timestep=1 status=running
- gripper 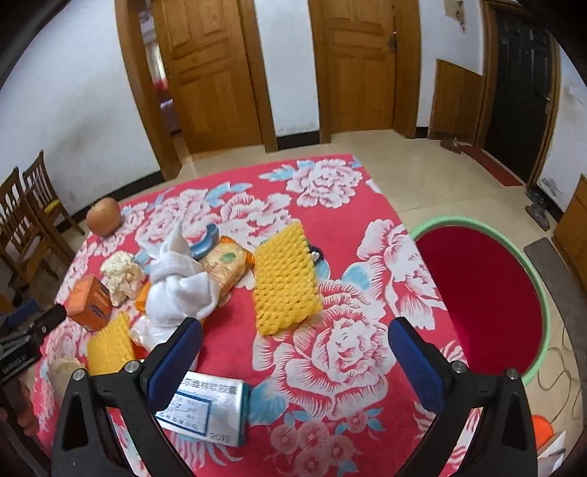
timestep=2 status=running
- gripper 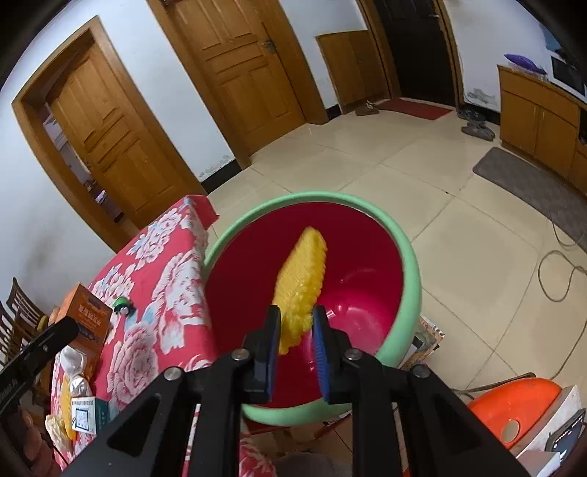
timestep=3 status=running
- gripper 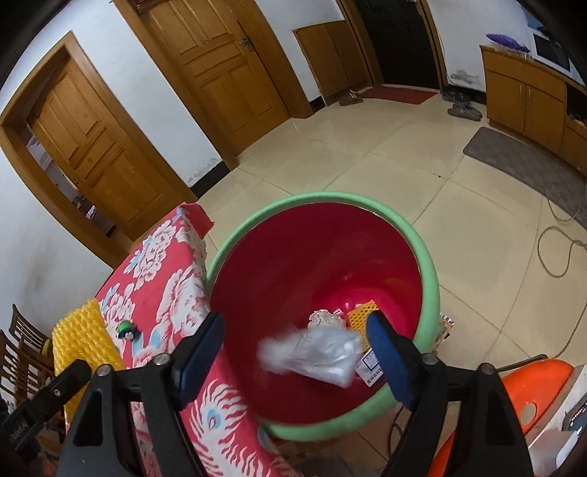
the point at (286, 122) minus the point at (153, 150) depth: 69.3 cm
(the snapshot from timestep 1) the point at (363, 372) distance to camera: 14.4 cm
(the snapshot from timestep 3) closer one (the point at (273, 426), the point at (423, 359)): the point at (423, 359)
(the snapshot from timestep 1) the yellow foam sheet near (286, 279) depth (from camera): 17.6 cm
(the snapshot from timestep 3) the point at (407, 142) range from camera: 109.1 cm
